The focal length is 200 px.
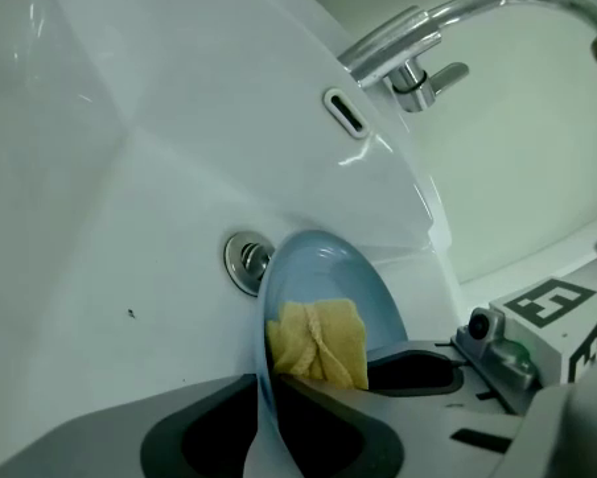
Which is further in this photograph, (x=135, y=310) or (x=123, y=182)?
(x=123, y=182)

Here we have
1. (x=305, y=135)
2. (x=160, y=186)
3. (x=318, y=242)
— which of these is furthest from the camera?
(x=318, y=242)

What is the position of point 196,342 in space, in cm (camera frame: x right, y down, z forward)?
(-5.9, 5.9, 9.5)

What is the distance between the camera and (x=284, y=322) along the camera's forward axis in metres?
0.115

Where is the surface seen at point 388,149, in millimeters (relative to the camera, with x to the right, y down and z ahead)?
(91, -90, 194)

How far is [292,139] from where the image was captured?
16.6 centimetres

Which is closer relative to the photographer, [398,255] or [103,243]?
[103,243]

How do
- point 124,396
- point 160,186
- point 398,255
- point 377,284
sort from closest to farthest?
1. point 124,396
2. point 160,186
3. point 377,284
4. point 398,255

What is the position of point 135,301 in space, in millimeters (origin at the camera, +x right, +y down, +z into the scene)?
(-86, 31, 80)

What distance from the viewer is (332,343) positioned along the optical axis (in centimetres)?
11.6

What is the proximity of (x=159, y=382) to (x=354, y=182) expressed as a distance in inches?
9.16

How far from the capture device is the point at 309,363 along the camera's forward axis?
0.105 m

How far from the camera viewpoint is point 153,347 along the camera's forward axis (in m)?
0.076

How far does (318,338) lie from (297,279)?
6.5cm

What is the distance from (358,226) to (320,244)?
82 mm

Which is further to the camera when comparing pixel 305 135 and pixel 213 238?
pixel 305 135

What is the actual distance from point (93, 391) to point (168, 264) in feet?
0.266

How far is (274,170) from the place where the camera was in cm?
17.9

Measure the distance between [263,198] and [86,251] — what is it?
0.149 metres

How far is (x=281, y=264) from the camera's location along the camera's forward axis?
15.7 centimetres

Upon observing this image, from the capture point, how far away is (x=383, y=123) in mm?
175

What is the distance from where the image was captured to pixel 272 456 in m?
0.090

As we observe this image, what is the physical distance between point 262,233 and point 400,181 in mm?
168
